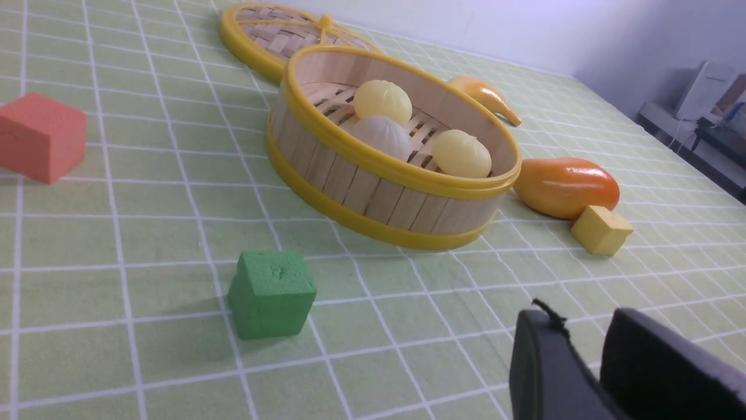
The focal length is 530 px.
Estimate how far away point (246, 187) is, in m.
0.39
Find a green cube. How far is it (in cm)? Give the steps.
Position in the image: (273, 289)
Edge pixels: (271, 252), (272, 337)
Size in pixels = sqrt((272 - 271)**2 + (337 - 252)**2) = 85 px
True size ~ 4.6 cm
Distance = focal length * true size / size in pixels = 530 * 4.6 / 85 = 28.7 cm
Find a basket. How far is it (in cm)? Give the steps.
Position in the image: (421, 209)
Edge pixels: (277, 97), (498, 203)
Size in pixels = sqrt((498 - 277)**2 + (203 - 97)**2) = 245 px
True size ~ 19.3 cm
Distance = focal length * true size / size in pixels = 530 * 19.3 / 245 = 41.8 cm
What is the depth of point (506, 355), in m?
0.35
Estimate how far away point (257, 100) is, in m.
0.50
